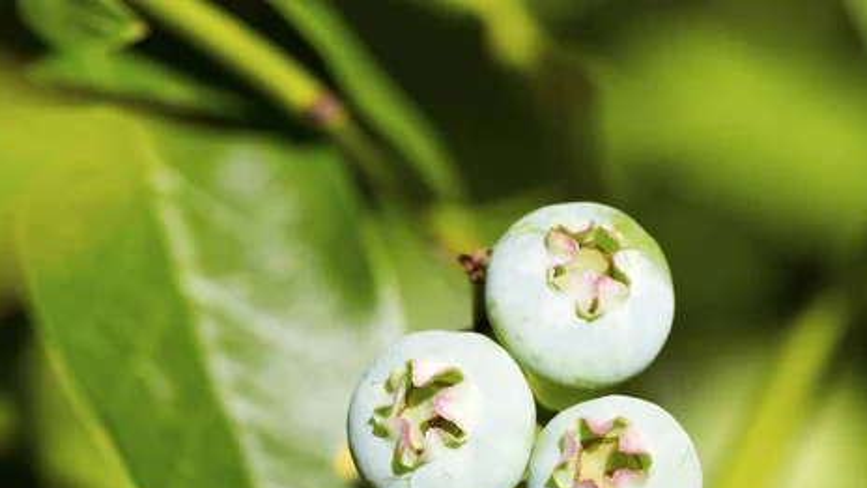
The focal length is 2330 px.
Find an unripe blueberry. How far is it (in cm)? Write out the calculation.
Pixel: (578, 298)
Opposite edges: (561, 204), (596, 391)
Span in pixels = √((596 − 561)² + (391 − 204)²) = 190 px
Real span ≈ 1.1 cm
Distance from the camera = focal length × real span / span in pixels = 2330 × 1.1 / 190 = 13.5 cm
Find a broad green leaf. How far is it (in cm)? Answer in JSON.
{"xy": [228, 363], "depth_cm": 18.1}
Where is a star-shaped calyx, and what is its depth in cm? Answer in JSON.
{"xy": [423, 412], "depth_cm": 13.7}
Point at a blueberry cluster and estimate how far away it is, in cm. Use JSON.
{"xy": [561, 363], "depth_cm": 13.9}
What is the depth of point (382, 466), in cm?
13.8
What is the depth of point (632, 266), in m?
0.140
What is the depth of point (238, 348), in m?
0.182
